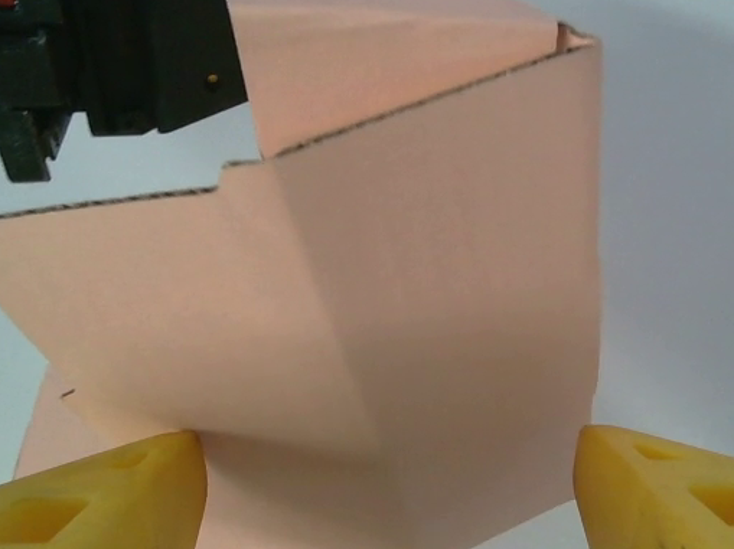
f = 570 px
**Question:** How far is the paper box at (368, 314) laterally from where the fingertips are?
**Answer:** 0.1 in to the left

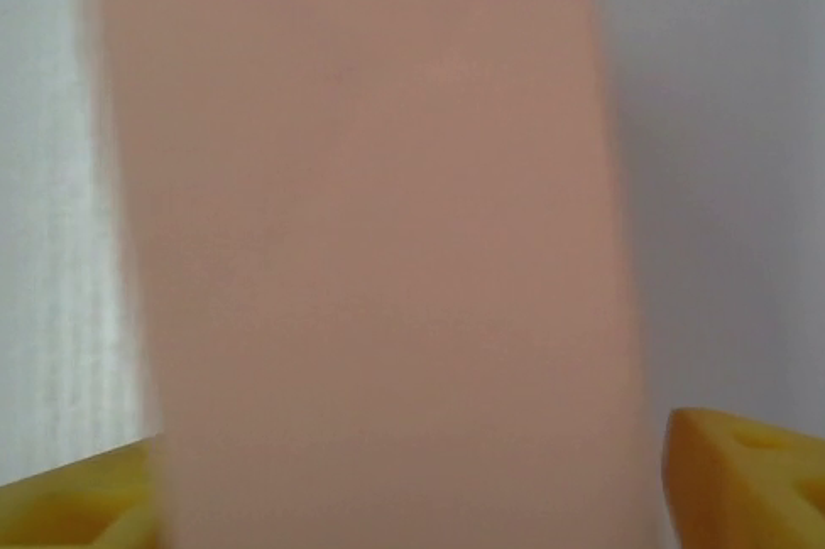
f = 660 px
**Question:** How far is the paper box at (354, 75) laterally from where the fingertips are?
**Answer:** 0.4 in to the left

